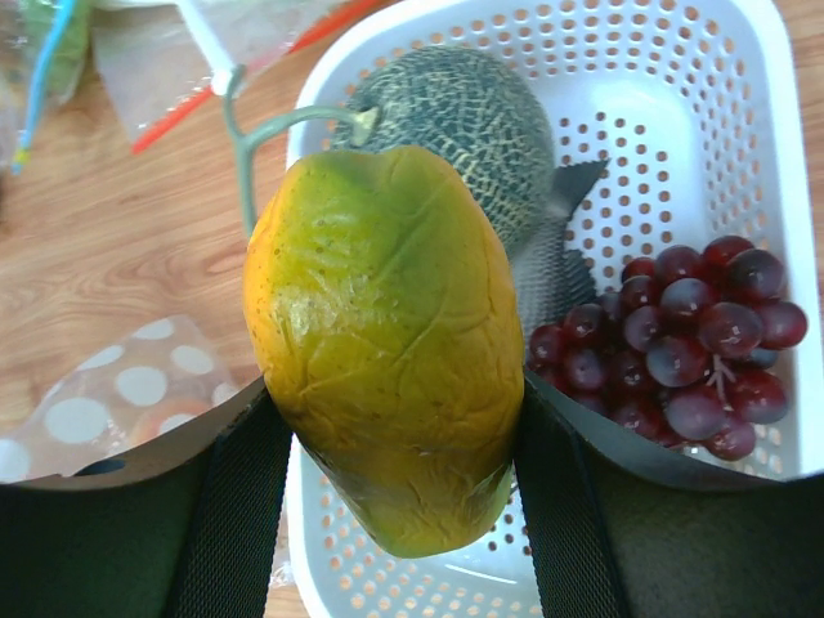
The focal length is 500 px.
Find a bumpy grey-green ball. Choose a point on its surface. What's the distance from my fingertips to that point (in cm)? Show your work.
Where the fingertips would meet: at (402, 375), depth ≈ 14.9 cm
Bumpy grey-green ball: at (453, 102), depth ≈ 21.4 cm
Forward = object depth - fingertip depth = 21.4 - 14.9 = 6.5 cm
Right of the fingertips ≈ 2.2 cm
Down from the fingertips ≈ -10.9 cm
Distance = √(forward² + right² + down²) = √(6.5² + 2.2² + (-10.9)²) = 12.9 cm
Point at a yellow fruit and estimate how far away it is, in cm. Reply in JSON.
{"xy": [381, 308], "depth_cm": 9.1}
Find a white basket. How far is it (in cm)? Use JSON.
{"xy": [676, 89], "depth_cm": 27.2}
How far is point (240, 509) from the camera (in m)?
0.095
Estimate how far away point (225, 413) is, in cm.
10.1
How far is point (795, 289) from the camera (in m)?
0.187
